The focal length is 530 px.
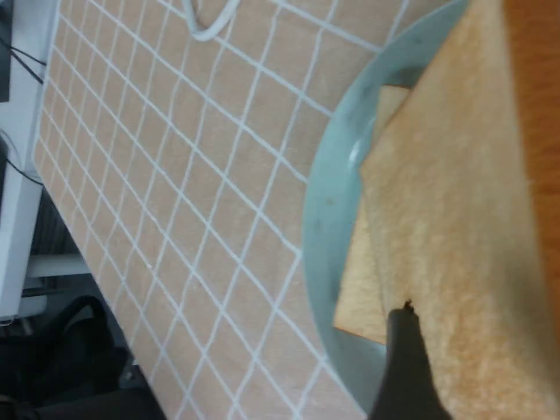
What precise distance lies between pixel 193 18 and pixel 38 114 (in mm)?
426

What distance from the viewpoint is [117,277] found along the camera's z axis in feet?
1.720

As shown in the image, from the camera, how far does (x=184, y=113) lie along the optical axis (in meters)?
0.432

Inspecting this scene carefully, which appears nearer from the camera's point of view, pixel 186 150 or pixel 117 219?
pixel 186 150

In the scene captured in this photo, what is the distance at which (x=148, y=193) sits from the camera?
479 mm

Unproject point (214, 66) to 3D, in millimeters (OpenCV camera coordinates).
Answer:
(-48, -106, 397)

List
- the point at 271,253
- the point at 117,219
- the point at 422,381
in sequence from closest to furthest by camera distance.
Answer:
the point at 422,381
the point at 271,253
the point at 117,219

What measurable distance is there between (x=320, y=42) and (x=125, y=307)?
1.057ft

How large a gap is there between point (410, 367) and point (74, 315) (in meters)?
1.881

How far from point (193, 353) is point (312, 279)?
0.163m

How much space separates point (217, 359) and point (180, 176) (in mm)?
149

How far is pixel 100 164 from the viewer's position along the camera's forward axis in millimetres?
573

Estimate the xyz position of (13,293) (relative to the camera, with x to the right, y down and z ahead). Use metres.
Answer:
(-0.473, 0.148, 0.970)

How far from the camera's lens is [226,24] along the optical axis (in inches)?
15.18

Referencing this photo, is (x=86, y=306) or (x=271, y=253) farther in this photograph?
(x=86, y=306)

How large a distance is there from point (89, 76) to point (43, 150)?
7.10 inches

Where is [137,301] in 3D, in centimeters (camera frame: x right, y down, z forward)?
(-12.9, 8.4, 48.8)

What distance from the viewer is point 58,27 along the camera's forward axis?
0.696 m

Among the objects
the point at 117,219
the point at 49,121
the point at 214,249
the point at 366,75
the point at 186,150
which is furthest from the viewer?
the point at 49,121

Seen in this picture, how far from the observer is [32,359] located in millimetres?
1554

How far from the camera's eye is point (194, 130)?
1.375 ft

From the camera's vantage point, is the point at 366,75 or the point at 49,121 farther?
the point at 49,121

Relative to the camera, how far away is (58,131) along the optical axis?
2.250 feet
